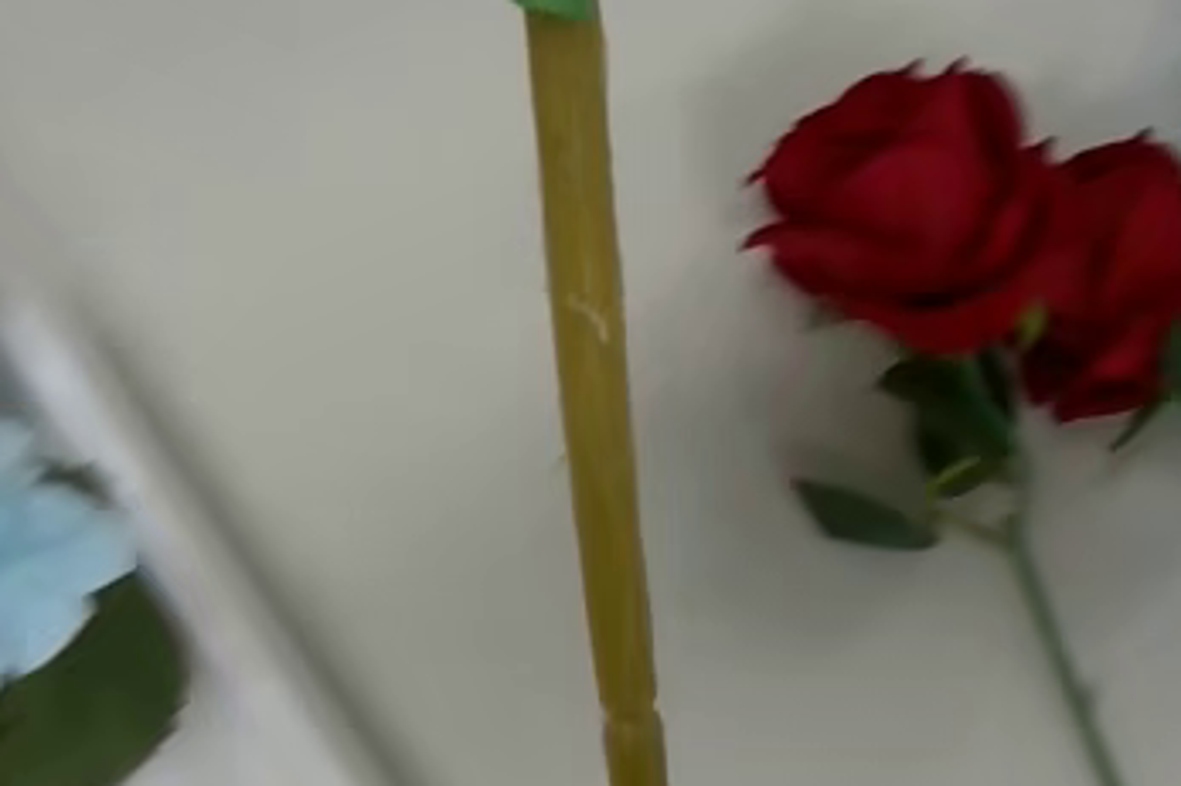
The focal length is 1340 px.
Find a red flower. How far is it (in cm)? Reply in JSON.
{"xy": [1141, 246], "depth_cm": 37.7}
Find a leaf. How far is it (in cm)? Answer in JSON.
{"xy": [120, 685], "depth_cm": 34.7}
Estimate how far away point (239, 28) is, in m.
0.388
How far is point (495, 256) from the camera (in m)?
0.398
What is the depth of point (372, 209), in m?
0.392
